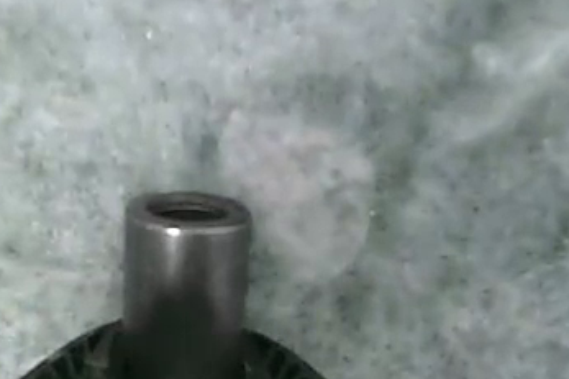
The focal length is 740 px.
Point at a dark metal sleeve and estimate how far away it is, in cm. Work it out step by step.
Position in the image: (187, 238)
Edge pixels: (123, 316), (242, 321)
Apparent size = √((242 - 123)² + (321 - 316)²) = 119 px
Physical size ≈ 1.9 cm
Depth = focal length × physical size / apparent size = 740 × 1.9 / 119 = 11.8 cm
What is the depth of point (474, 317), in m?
0.132
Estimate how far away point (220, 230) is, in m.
0.109
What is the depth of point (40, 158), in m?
0.127
